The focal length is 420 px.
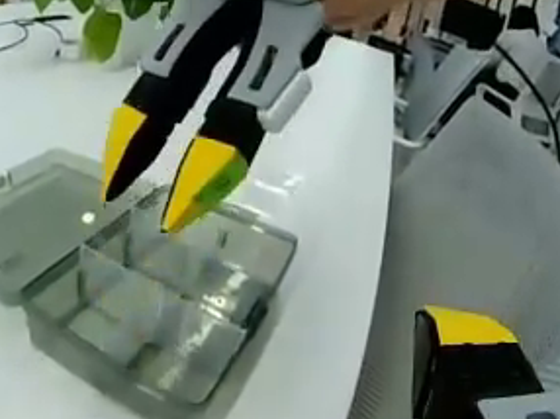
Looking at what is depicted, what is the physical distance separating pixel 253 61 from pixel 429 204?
304 millimetres

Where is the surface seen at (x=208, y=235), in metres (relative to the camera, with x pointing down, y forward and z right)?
(0.021, 0.319, -0.055)

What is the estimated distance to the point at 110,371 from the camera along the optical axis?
17.7cm

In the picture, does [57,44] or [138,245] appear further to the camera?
[57,44]

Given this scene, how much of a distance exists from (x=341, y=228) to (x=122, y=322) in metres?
0.242

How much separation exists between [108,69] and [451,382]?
2.308ft

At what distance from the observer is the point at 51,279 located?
0.212m

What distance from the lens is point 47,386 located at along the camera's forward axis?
190mm

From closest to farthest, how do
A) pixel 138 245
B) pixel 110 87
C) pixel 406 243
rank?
1. pixel 138 245
2. pixel 406 243
3. pixel 110 87

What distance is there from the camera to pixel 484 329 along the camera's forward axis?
10.4 cm

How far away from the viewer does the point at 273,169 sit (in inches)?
19.09

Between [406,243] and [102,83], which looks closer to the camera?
[406,243]

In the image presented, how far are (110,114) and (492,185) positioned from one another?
45.6 centimetres

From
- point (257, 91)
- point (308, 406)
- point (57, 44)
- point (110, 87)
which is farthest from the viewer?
point (57, 44)

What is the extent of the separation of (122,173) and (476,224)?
292 mm

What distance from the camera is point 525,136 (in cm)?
35.3

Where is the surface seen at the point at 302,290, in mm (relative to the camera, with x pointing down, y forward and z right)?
(65, 328, 20)

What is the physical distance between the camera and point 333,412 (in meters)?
0.239

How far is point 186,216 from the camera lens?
0.586 ft

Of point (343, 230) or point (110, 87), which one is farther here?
point (110, 87)

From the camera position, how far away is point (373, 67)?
128.2 centimetres

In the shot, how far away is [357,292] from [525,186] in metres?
0.170

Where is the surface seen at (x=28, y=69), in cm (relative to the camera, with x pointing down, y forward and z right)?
(-22.4, 55.4, -40.8)
